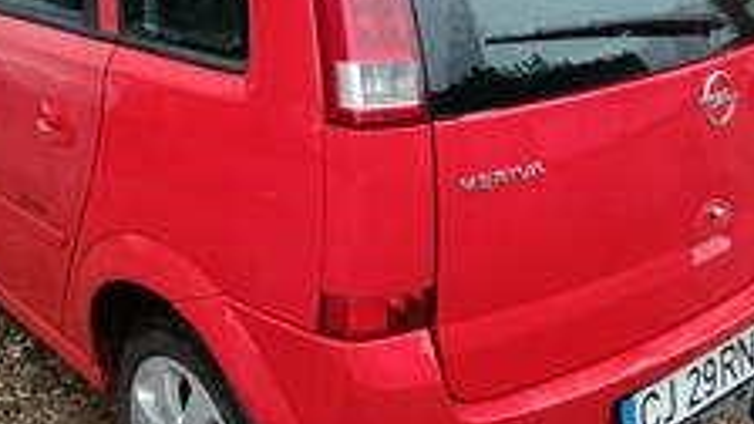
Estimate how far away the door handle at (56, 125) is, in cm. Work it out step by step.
Opposite edges: (36, 111), (76, 132)
Actual size ≈ 9.4 cm
Size in the image = √((76 - 36)² + (132 - 111)²) = 45 px
Focal length ≈ 1050 px
Distance = focal length × actual size / size in the image = 1050 × 9.4 / 45 = 219.3 cm
